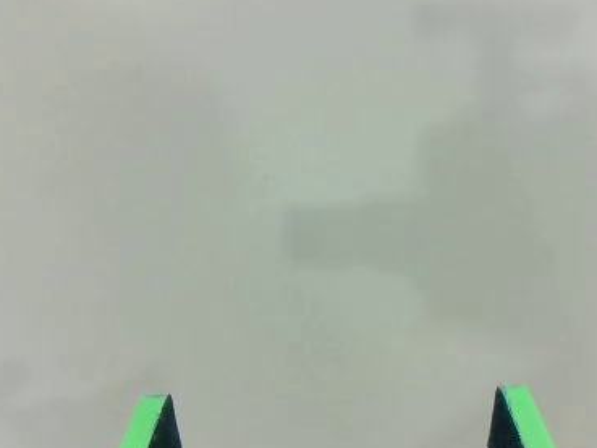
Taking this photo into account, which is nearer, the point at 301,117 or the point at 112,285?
the point at 301,117

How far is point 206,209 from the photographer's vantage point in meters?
0.317

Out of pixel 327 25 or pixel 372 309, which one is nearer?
pixel 327 25

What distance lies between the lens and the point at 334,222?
0.311m

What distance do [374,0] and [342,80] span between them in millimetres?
45

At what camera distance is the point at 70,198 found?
32.6cm

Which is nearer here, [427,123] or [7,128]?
[427,123]

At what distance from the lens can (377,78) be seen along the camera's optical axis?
0.295 m

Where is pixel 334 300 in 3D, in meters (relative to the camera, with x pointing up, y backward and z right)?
(-0.041, -0.319, 0.019)

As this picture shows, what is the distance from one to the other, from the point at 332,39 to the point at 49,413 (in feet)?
0.965

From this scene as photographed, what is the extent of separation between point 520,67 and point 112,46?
0.221 m

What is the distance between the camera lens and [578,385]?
311 millimetres

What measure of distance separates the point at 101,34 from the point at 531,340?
297 mm

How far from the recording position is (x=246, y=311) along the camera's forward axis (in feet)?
1.069

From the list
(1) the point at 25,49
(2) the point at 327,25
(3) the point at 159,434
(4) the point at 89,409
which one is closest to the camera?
(3) the point at 159,434

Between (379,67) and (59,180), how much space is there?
0.630 ft

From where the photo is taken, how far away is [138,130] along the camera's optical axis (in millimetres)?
314

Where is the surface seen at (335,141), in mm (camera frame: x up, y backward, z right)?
(43, -303, 19)

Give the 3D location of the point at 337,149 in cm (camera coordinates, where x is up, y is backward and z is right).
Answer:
(3.9, -30.3, 2.0)

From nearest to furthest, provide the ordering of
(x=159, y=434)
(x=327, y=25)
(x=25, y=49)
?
1. (x=159, y=434)
2. (x=327, y=25)
3. (x=25, y=49)

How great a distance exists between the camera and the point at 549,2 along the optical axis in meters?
0.276

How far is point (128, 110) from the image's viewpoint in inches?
12.31

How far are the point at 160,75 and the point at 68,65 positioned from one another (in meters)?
0.058
